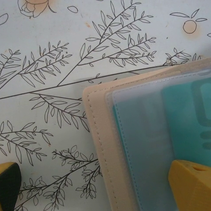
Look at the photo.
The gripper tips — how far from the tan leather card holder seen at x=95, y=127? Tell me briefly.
2.3 cm.
